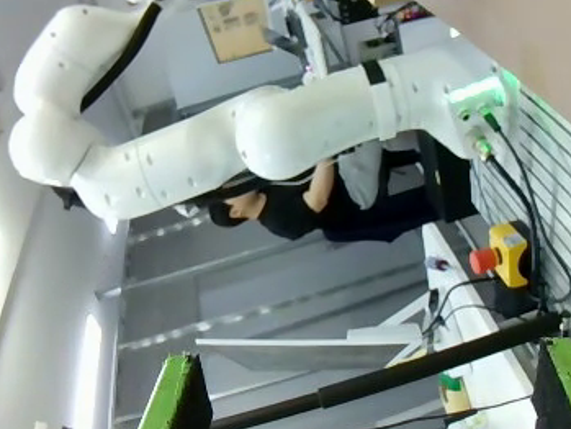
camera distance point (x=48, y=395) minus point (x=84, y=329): -0.68 metres
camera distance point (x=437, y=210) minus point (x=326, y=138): 1.68 metres
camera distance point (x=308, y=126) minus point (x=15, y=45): -2.79 metres
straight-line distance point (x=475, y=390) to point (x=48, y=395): 2.36 metres
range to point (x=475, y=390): 1.11 metres
